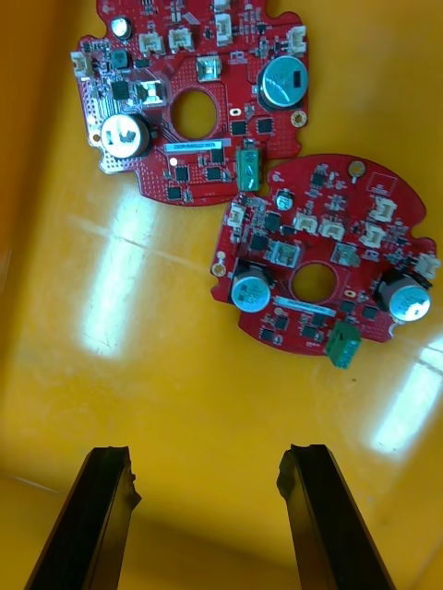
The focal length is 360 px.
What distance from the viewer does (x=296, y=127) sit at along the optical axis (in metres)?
0.146

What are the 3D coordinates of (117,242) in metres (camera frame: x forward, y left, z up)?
(0.169, 0.044, 0.020)

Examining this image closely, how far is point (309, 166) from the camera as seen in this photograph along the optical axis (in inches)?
5.60

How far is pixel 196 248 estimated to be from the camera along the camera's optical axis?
0.548 feet

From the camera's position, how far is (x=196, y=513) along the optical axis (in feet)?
0.670

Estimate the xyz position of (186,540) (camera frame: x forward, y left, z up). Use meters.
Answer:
(0.203, 0.015, -0.144)

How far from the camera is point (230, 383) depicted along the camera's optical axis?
0.599ft

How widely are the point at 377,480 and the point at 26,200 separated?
8.89 inches

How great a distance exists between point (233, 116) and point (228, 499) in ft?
0.640

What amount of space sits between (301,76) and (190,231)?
75mm

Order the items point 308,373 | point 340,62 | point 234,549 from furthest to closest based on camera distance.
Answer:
point 234,549
point 308,373
point 340,62

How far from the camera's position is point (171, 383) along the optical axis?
0.185m

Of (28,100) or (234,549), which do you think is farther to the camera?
(234,549)

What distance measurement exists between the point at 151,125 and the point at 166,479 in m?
0.181

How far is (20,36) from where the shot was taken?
135 mm

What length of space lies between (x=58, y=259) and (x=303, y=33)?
139 mm

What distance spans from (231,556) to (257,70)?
0.804ft

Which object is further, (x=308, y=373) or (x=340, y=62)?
(x=308, y=373)

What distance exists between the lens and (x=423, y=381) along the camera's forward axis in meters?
0.175

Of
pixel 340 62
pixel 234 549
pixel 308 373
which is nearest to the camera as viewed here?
pixel 340 62

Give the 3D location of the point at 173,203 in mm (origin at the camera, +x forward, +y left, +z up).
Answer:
(161, 17, 37)

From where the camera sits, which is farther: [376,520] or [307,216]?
[376,520]

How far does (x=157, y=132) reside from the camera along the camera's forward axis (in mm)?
150
